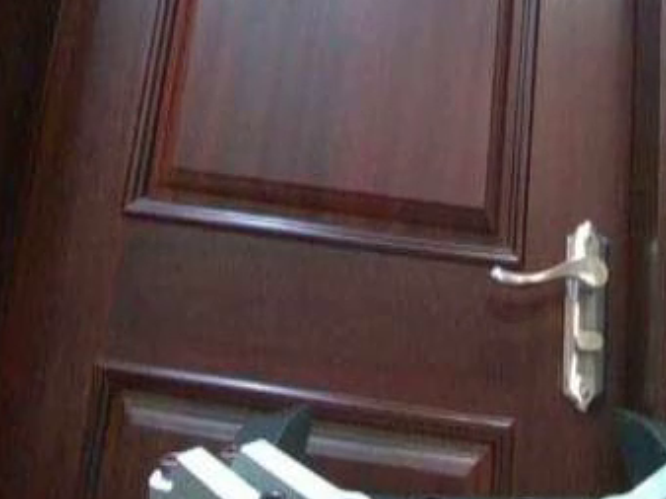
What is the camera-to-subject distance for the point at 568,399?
63.6 centimetres

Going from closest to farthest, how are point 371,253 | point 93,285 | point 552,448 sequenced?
1. point 552,448
2. point 371,253
3. point 93,285

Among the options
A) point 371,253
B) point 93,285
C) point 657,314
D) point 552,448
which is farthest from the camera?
point 93,285

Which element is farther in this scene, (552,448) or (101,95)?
(101,95)

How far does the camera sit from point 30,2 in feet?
2.506

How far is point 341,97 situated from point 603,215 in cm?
31.1

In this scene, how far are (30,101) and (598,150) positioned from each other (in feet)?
2.101

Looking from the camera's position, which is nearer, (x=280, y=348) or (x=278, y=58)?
(x=280, y=348)

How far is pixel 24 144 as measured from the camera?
771 mm

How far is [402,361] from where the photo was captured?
2.218ft

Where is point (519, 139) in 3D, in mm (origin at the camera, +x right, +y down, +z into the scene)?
(209, -93, 692)

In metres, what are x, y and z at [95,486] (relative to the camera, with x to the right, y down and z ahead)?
(-0.241, 0.183, 0.716)

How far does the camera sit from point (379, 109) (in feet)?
2.387

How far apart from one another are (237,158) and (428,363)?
0.278 metres

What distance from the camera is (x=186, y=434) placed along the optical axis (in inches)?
27.84

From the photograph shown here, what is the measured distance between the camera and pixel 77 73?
799mm

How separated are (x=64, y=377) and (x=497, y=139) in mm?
508

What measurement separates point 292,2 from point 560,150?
13.44 inches

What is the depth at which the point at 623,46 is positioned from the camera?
0.685 m

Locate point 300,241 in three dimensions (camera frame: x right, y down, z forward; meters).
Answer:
(-0.033, -0.008, 0.718)

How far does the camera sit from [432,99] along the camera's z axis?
718mm

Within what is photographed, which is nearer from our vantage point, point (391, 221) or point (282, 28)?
point (391, 221)

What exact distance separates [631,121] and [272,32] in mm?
422
